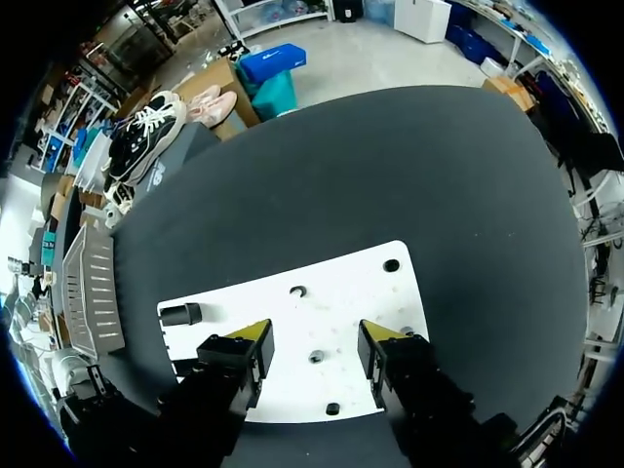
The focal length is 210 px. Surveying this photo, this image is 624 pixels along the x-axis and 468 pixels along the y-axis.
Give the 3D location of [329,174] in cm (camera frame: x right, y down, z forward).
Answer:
(1.3, -7.1, 19.7)

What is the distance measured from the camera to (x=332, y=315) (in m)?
0.168

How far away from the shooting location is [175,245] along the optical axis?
0.719 feet

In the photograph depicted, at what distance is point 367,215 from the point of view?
0.184 m

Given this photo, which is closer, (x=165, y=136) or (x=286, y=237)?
(x=286, y=237)

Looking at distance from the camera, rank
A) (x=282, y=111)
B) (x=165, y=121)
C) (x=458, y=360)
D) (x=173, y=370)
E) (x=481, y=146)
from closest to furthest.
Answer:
(x=458, y=360) < (x=481, y=146) < (x=173, y=370) < (x=165, y=121) < (x=282, y=111)

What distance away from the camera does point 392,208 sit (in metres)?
0.181

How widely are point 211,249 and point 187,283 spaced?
0.178ft

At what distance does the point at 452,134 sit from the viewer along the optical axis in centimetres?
18.2

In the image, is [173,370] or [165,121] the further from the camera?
[165,121]

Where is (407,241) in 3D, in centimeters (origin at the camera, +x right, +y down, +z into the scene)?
(8.2, -0.3, 17.4)

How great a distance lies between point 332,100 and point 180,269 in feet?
0.933

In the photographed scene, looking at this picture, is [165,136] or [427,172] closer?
[427,172]

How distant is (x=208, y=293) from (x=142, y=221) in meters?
0.195

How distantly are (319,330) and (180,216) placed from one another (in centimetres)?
21.8

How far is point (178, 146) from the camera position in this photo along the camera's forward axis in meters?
0.421

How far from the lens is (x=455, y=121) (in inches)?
7.25

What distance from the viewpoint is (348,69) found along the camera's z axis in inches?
44.92

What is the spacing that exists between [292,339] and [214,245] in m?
0.130

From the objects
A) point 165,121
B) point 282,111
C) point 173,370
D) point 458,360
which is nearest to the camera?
point 458,360

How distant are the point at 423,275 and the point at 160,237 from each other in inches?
12.70

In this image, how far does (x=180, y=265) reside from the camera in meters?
0.212

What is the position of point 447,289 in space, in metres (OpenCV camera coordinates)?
(0.121, 0.041, 0.160)
